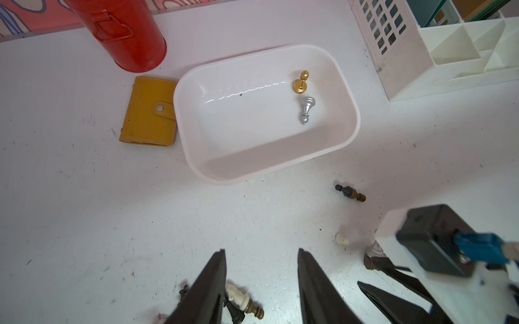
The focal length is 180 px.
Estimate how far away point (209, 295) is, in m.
0.069
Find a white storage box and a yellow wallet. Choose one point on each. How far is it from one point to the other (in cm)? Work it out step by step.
White storage box: pixel (348, 106), depth ~ 27.9 cm
Yellow wallet: pixel (149, 112), depth ~ 28.2 cm
Offset in the image plane ~ 30.7 cm
Depth offset = 28.2 - 27.9 = 0.3 cm
Total distance = sqrt(offset in the image plane**2 + depth offset**2) = sqrt(30.7**2 + 0.3**2) = 30.7 cm
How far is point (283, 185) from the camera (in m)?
0.288
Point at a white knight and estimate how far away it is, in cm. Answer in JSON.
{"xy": [239, 297], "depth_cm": 23.6}
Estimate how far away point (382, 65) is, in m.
0.346
